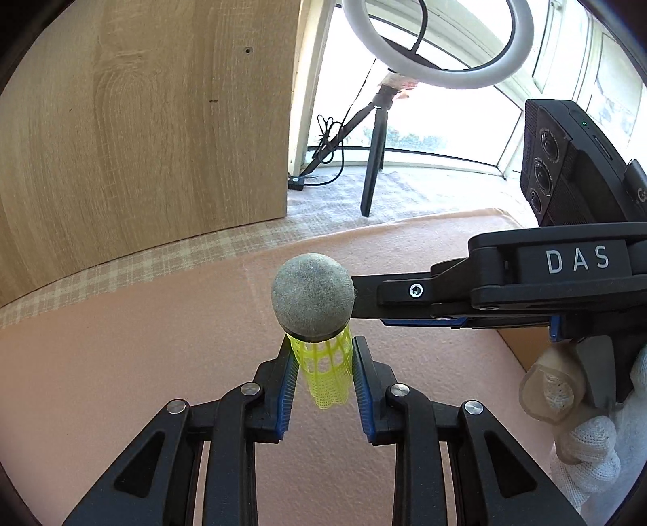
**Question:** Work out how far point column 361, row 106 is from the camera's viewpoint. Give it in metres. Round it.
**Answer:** Roughly 0.32 m from the viewpoint.

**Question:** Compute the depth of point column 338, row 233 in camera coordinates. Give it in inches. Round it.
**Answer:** Close to 11 in.

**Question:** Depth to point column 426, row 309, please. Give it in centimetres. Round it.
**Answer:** 8 cm or so.

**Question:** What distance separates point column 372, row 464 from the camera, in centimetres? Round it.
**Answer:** It's 14 cm away.

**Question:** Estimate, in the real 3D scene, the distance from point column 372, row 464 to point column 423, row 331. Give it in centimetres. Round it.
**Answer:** Roughly 13 cm.

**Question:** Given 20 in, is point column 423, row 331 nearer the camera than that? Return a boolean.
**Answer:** true

